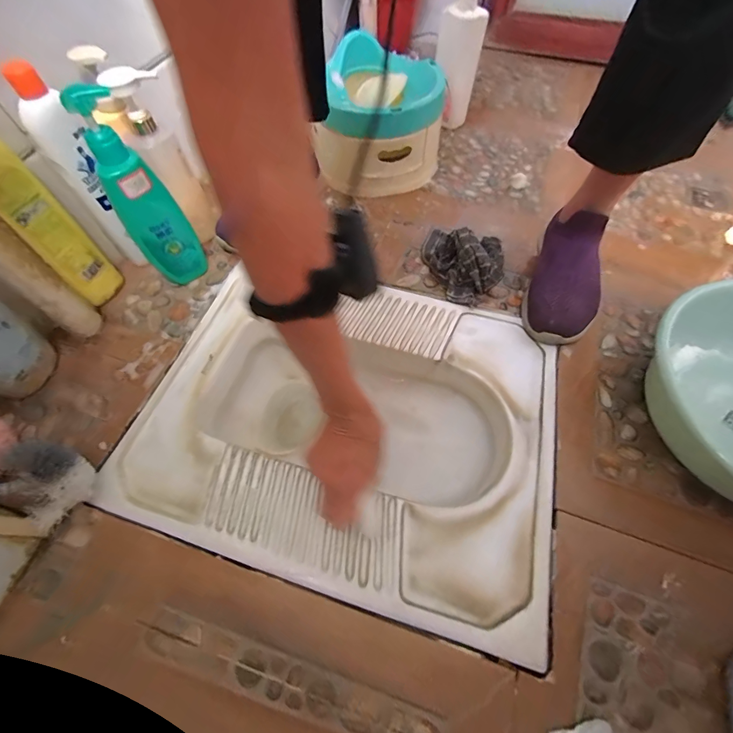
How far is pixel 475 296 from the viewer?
1.701ft

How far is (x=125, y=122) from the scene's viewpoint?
0.478 meters

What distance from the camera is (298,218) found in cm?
21.2

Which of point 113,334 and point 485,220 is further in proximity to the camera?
point 485,220

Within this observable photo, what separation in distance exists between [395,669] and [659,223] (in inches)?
36.77

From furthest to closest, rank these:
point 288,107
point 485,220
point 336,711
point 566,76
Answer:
point 566,76 → point 485,220 → point 336,711 → point 288,107

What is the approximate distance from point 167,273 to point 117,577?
0.405 m

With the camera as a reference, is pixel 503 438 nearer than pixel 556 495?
No

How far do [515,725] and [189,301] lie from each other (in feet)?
2.061

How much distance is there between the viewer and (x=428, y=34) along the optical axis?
107.3cm

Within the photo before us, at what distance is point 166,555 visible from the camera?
374 mm

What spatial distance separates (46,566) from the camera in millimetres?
360

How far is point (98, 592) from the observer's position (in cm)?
35.1

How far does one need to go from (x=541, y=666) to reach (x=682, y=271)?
2.543ft

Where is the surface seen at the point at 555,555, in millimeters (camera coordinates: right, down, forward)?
(201, 200, 365)

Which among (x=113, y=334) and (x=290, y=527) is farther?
(x=113, y=334)

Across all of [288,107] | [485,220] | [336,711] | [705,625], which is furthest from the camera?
[485,220]

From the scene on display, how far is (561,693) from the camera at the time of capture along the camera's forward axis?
309 millimetres

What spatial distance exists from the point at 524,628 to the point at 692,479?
0.269 meters

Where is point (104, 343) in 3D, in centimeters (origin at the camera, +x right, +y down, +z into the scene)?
(-37.5, -3.3, 49.3)

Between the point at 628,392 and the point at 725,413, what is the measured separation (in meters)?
0.110

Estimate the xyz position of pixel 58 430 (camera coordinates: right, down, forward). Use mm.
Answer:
(-385, 81, 430)

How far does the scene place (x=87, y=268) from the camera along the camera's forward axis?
50.1 centimetres
